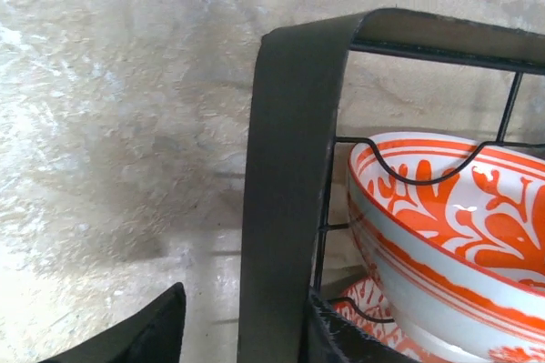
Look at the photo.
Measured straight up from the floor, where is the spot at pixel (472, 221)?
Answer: It's 42 millimeters up.
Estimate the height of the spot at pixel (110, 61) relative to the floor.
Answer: It's 0 millimeters up.
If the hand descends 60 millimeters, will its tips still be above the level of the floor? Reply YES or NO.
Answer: NO.
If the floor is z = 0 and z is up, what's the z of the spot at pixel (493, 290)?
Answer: Its height is 97 millimeters.
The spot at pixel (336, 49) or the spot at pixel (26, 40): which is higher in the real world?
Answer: It's the spot at pixel (336, 49).
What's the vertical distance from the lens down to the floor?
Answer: It's 152 millimeters up.
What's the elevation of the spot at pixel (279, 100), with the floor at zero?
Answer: Its height is 54 millimeters.
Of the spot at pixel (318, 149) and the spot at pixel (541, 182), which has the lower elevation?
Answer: The spot at pixel (541, 182) is lower.
